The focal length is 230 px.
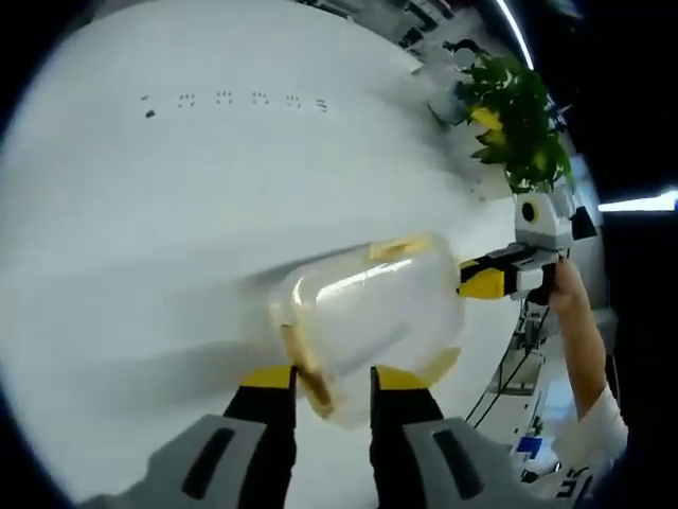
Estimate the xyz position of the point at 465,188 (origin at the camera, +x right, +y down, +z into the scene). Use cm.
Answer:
(30.8, -17.7, 44.7)

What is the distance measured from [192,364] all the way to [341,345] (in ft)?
0.395

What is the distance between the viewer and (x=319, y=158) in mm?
225

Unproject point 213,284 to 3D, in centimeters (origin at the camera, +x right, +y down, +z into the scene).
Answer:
(-9.4, 1.7, 15.2)

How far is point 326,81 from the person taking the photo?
26.0 cm

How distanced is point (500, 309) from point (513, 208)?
69.6 centimetres

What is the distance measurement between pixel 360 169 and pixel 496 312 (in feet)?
1.592

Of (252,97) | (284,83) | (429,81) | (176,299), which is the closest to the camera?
(176,299)

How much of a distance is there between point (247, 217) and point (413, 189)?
24.8cm

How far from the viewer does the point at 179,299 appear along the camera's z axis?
0.135 metres

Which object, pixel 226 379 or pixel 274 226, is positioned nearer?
pixel 226 379

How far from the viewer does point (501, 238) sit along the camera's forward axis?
57.0 centimetres

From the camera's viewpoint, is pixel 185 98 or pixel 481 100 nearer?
pixel 185 98

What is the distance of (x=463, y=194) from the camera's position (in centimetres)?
43.1

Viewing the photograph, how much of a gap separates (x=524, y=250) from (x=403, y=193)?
0.614 feet

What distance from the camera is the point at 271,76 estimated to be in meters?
0.207

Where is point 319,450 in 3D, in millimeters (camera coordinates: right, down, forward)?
(-17, 191, 169)

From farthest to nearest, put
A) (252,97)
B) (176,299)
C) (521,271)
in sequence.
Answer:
(252,97)
(521,271)
(176,299)

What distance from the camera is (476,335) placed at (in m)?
0.367

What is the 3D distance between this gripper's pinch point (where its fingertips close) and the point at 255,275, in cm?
8.8

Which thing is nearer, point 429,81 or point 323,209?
point 323,209

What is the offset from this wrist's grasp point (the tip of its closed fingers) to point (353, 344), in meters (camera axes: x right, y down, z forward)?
(0.017, 0.016, 0.051)

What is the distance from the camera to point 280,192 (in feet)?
0.637

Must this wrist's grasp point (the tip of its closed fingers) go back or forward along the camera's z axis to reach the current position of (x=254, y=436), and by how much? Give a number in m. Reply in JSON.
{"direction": "back", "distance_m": 0.075}

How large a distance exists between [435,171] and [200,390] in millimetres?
470

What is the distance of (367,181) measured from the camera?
259mm

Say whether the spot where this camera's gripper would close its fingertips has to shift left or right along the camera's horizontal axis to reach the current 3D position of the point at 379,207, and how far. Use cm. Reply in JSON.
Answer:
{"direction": "right", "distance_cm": 5.5}
